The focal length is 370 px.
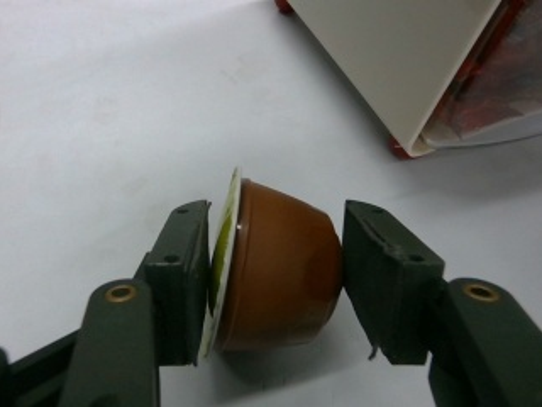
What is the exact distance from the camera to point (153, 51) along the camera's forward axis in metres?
0.197

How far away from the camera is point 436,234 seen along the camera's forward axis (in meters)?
0.147

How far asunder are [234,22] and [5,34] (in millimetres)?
131

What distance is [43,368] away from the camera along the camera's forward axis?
5.9cm

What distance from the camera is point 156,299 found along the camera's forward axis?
0.070 m

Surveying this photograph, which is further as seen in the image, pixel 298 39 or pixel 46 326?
pixel 298 39

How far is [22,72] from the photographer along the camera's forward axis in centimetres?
18.2

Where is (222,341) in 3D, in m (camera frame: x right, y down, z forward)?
(-0.011, 0.032, 0.085)

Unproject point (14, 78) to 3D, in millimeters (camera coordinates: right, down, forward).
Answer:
(-131, -64, 178)

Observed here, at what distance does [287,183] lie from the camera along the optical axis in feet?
0.507

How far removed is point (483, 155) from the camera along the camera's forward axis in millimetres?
172

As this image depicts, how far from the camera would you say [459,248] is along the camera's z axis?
145 millimetres

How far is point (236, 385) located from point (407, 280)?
68mm

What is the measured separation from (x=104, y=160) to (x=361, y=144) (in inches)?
4.50

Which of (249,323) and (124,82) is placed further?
(124,82)

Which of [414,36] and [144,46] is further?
[144,46]

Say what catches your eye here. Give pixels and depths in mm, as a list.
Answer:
- brown cup [278, 268]: 84 mm
- cream container [397, 68]: 132 mm

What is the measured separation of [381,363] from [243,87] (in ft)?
0.452
